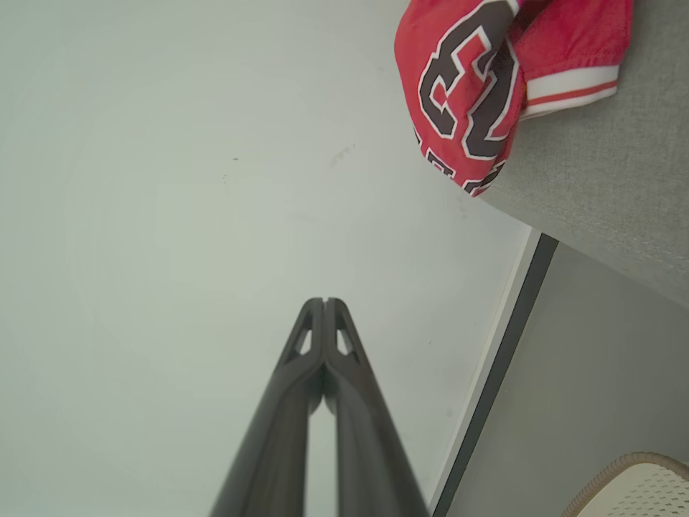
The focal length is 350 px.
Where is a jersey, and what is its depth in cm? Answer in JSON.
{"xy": [504, 59], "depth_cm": 18.5}
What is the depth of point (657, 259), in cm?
17.2
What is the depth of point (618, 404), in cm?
51.2
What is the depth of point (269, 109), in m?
0.527
